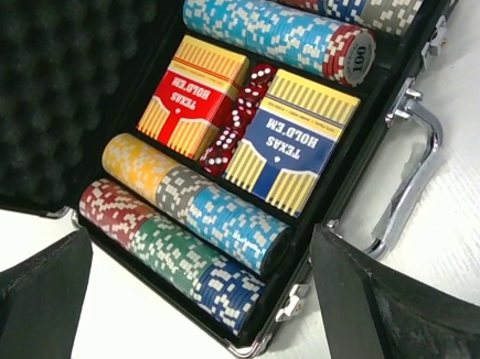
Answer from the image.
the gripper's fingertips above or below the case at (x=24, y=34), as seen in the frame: below
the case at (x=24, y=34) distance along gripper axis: 7.6 inches
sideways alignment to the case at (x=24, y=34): 5.0 inches left
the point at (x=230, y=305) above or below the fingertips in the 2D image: below
